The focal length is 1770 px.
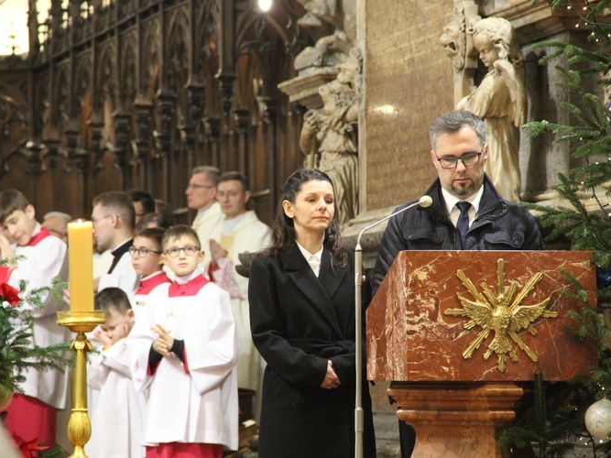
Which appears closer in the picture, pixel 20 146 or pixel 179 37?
pixel 179 37

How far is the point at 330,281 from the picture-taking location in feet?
21.5

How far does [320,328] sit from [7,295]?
1310mm

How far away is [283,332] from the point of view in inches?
259

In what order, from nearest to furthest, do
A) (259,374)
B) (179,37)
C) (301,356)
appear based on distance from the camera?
(301,356), (259,374), (179,37)

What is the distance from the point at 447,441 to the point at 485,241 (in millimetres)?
972

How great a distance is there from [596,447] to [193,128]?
1376 centimetres

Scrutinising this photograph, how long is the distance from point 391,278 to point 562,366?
58 centimetres

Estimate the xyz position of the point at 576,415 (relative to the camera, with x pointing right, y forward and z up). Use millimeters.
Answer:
(861, 5615, -592)

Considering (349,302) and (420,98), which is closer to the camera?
(349,302)

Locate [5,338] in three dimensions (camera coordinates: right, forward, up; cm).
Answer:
(-118, 695, -43)

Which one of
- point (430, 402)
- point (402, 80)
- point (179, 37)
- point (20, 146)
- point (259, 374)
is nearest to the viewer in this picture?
point (430, 402)

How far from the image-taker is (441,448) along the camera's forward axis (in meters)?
5.23

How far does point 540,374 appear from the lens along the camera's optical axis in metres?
5.15

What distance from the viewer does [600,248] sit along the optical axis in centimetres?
571

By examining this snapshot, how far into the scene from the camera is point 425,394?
519 cm

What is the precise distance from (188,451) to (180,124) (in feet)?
33.5

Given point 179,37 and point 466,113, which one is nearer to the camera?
point 466,113

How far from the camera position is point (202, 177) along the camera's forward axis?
48.3 feet

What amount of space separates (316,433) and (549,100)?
338 centimetres

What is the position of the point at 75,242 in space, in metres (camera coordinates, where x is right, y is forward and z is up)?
(-0.83, 6.39, -0.05)

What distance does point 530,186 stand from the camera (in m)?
9.31

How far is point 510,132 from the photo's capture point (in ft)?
30.2
